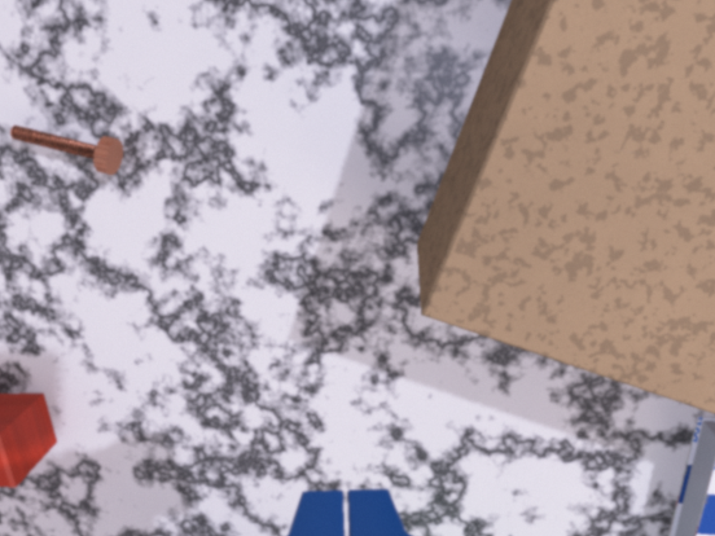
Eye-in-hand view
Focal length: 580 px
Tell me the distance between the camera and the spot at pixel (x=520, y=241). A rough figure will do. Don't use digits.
sixteen centimetres
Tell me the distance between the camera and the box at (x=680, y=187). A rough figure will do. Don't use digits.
fifteen centimetres
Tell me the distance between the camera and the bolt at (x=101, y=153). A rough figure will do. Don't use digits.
twenty-two centimetres
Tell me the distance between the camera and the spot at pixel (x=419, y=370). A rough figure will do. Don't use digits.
twenty-five centimetres
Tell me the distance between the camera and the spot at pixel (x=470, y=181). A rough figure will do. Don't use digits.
sixteen centimetres
